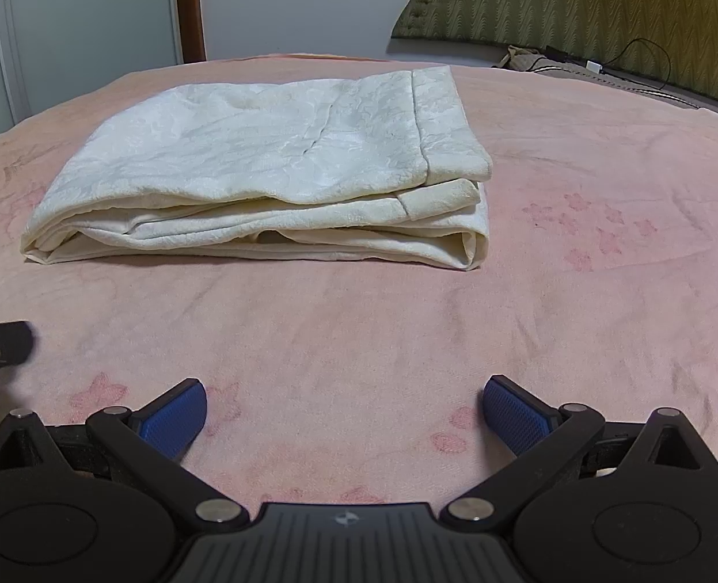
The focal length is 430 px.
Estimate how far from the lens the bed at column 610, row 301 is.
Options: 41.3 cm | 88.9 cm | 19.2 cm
19.2 cm
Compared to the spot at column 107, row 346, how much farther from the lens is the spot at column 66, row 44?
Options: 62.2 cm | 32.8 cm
62.2 cm
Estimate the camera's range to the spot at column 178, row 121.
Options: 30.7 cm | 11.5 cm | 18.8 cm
30.7 cm
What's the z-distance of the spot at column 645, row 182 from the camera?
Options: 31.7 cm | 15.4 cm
31.7 cm
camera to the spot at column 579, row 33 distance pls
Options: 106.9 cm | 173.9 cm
106.9 cm
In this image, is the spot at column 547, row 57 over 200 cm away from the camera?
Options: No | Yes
No
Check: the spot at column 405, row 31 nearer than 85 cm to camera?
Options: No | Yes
No
